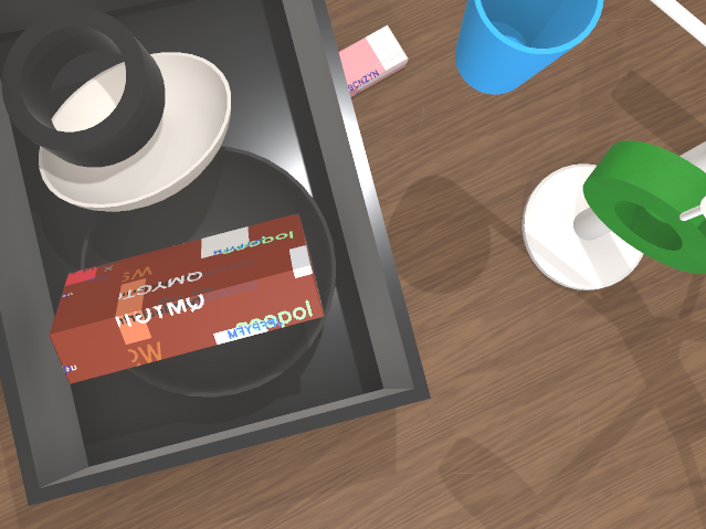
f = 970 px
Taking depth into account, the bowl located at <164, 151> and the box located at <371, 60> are 0.196 m apart.
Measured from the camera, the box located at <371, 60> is 0.808 m away.
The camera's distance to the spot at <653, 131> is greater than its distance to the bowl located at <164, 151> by 0.117 m.
